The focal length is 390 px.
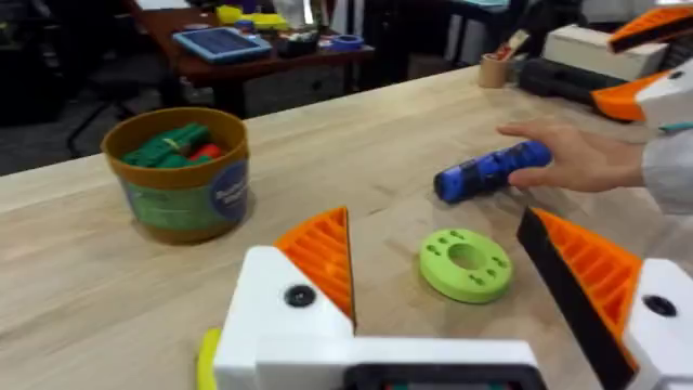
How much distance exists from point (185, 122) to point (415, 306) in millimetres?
303

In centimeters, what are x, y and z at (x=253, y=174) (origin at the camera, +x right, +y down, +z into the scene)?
(-11.3, -3.0, 49.7)

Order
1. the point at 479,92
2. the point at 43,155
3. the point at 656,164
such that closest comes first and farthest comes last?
1. the point at 656,164
2. the point at 479,92
3. the point at 43,155

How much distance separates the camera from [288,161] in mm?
532

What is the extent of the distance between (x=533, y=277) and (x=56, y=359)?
0.42m

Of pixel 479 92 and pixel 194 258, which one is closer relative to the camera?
pixel 194 258

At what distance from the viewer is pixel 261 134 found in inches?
23.07

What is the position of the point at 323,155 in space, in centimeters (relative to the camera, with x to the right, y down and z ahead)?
(-2.8, -6.2, 55.8)

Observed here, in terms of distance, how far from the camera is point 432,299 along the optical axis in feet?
1.20

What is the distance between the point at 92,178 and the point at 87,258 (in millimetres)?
135

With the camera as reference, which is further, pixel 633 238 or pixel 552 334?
pixel 633 238

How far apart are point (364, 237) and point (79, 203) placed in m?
0.30

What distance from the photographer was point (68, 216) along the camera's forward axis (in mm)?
396

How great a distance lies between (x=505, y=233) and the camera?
1.518 ft

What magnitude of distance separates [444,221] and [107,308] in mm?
349

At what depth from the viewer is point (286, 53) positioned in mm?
1102

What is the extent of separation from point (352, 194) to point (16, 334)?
0.34 m

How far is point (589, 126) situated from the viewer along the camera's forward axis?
789 mm

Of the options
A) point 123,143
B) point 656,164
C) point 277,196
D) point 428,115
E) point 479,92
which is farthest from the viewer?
point 479,92

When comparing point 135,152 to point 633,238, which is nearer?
point 135,152

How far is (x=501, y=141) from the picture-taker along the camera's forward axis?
0.67 meters

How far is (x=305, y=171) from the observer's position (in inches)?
20.36

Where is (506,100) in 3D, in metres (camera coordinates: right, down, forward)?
(0.352, -0.213, 0.851)
